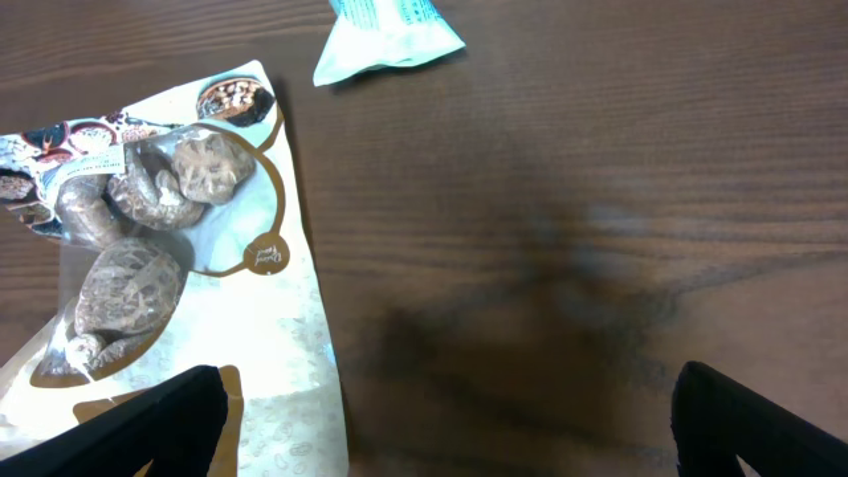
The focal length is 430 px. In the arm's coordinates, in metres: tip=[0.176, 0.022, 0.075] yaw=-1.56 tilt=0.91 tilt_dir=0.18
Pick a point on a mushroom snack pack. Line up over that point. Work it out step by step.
Mushroom snack pack: at (151, 184)
Spot straight below the gripper: (471, 414)
Gap right in the image ≈ -0.153 m
Gap up in the image ≈ 0.105 m
Image right, in the arm's axes = (cos(yaw), sin(yaw)) = (cos(-1.56), sin(-1.56)) = (0.011, -1.000)
Image up, in the arm's axes = (-sin(yaw), cos(yaw)) = (1.000, 0.011)
Move = gap right × image right + gap up × image up = -0.153 × (0.011, -1.000) + 0.105 × (1.000, 0.011) = (0.103, 0.154) m
Goal = tip + move = (0.176, 0.022) + (0.103, 0.154) = (0.279, 0.176) m
Length of the move = √(0.103² + 0.154²) = 0.185 m
Lined up to begin with (within 0.02 m)? 0.185 ≥ 0.02, so no
